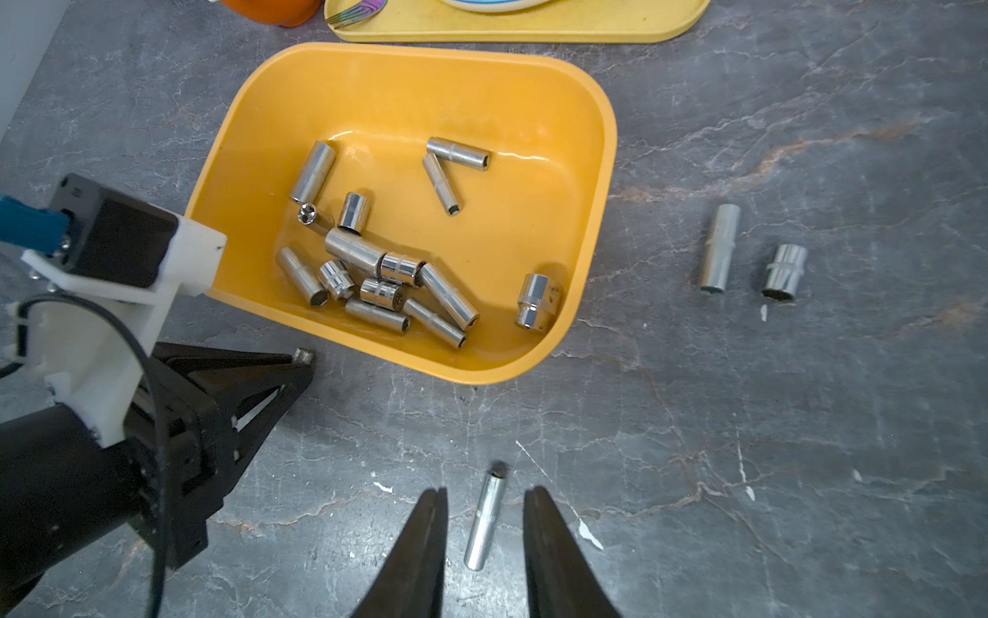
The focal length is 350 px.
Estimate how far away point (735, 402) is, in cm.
18.8
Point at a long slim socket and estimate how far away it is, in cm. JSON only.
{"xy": [417, 310], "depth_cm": 22.6}
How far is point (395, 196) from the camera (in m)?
0.259
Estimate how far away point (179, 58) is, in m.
0.360
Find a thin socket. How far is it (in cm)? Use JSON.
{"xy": [437, 281], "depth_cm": 22.3}
